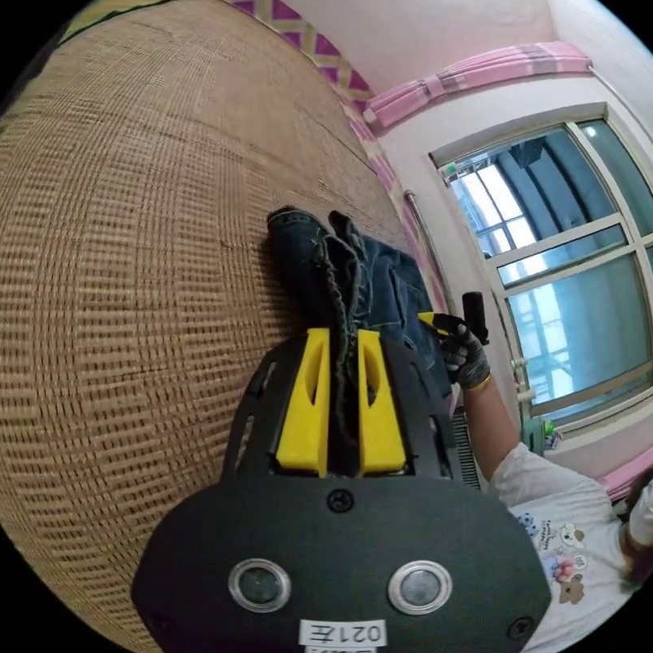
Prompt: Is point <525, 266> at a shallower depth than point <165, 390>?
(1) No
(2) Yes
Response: 1

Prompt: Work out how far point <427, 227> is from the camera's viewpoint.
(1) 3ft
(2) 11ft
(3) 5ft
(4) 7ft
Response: 3

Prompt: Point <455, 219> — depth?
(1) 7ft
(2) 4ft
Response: 2

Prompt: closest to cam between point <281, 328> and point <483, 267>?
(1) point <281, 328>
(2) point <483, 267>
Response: 1

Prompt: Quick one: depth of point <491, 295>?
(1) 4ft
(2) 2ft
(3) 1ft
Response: 1

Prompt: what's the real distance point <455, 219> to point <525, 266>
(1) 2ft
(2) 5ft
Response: 1

